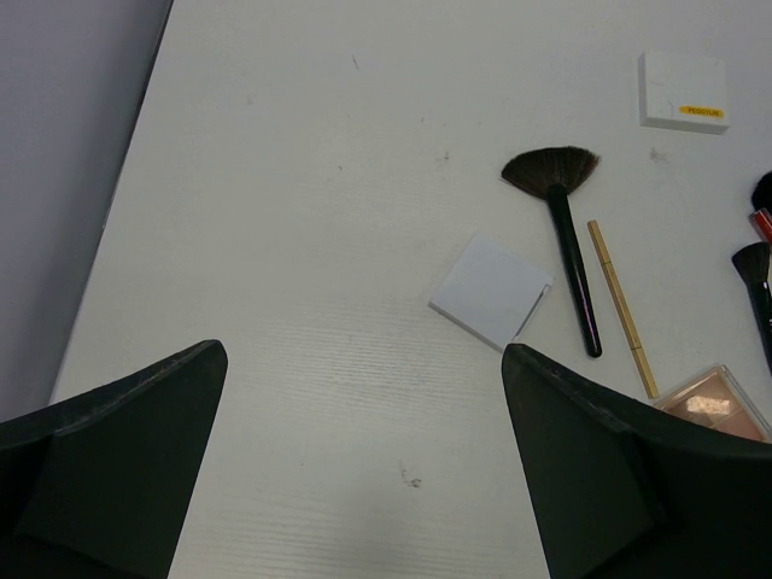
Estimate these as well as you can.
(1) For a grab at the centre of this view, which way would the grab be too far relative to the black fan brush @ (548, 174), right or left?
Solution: left
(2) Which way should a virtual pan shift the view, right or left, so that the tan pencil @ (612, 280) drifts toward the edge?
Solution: left
